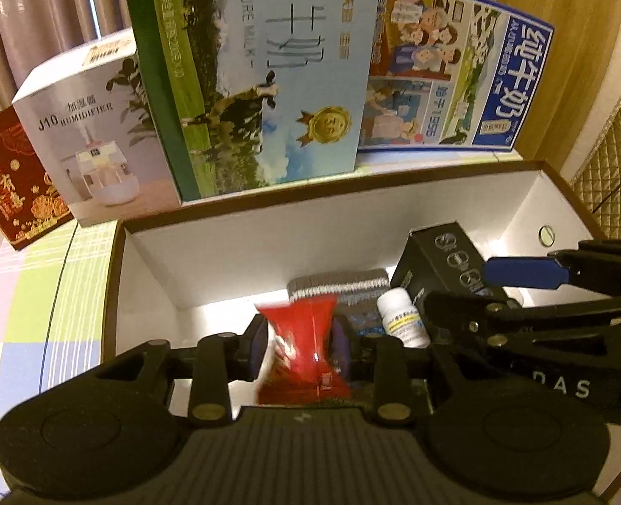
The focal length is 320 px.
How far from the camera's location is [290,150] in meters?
0.275

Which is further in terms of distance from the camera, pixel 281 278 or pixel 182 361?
pixel 281 278

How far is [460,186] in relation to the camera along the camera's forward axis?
8.29 inches

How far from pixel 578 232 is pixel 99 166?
0.438m

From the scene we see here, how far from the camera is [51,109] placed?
0.604 ft

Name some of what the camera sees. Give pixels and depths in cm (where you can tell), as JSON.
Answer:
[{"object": "bottle", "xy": [402, 321], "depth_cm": 21.6}, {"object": "brown open box", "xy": [333, 215], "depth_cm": 20.3}, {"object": "red gift box", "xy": [5, 179]}, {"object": "red snack packet", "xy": [302, 349], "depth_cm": 13.2}, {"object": "white humidifier box", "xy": [86, 141], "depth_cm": 22.5}, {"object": "checked cloth", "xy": [35, 306], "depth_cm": 24.0}]

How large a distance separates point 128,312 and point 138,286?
0.026 meters

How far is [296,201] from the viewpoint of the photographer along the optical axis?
186 mm

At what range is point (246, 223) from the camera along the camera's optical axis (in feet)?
0.623

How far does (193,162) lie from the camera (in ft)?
0.793

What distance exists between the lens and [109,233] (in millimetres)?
303

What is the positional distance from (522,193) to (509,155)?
0.767ft

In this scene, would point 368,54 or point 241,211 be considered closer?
point 241,211

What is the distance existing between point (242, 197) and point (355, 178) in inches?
2.67

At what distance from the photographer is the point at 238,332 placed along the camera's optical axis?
24.3 centimetres

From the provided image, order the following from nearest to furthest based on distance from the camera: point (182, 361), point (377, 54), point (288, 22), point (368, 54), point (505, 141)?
point (182, 361), point (288, 22), point (368, 54), point (377, 54), point (505, 141)

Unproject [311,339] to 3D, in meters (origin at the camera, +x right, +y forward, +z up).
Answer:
(0.000, 0.134, -0.038)

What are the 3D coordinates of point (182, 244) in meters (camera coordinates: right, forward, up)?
(-0.080, 0.189, 0.005)
